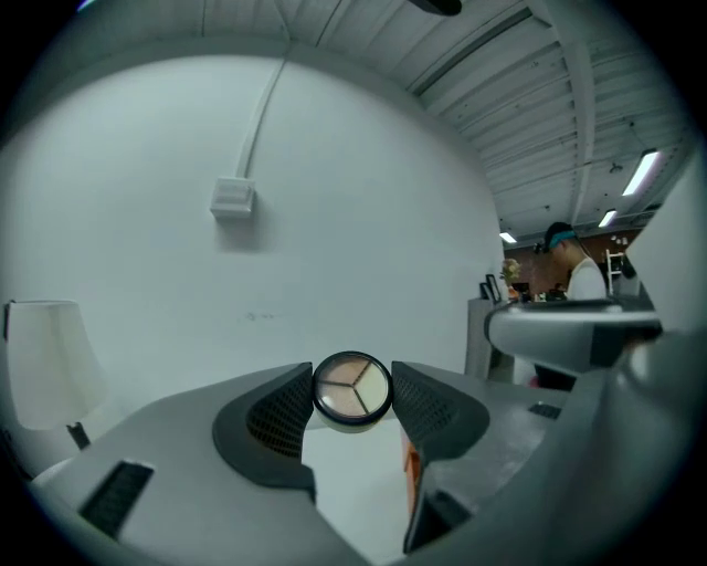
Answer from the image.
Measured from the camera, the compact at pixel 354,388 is 0.085 m away.
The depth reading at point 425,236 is 0.639 m.
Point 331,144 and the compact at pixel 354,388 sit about 0.635 m from each other.
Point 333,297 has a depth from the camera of 0.430 m.
